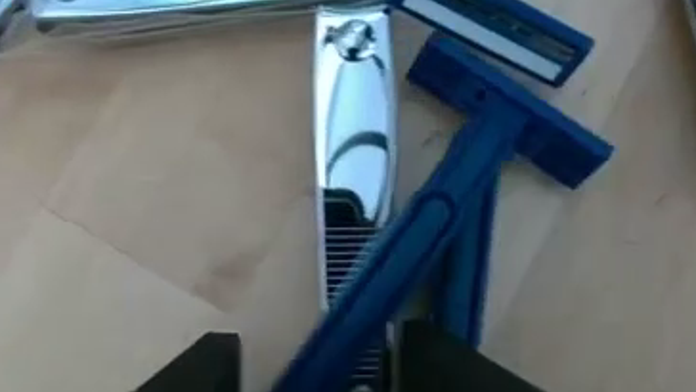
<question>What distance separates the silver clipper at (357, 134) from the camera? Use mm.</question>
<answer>103</answer>
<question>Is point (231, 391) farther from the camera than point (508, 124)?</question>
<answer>no</answer>
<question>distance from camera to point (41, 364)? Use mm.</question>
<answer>102</answer>
